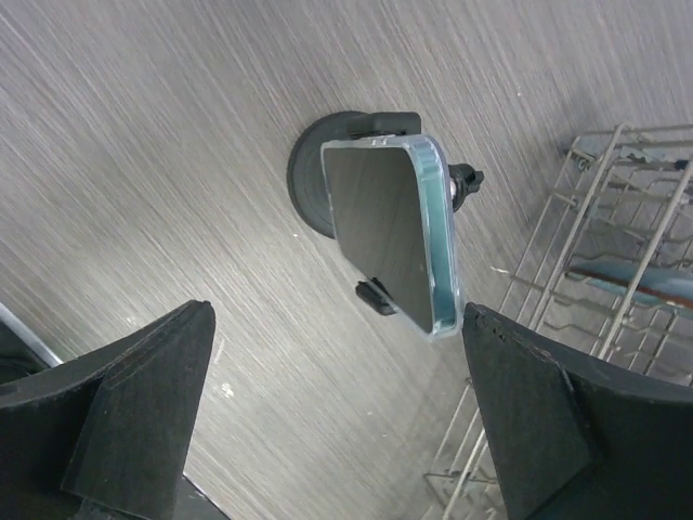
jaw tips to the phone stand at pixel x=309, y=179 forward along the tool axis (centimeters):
20.2
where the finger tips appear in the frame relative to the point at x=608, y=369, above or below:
above
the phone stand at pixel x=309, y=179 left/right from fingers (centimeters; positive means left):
2.7
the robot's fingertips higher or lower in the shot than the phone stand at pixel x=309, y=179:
lower
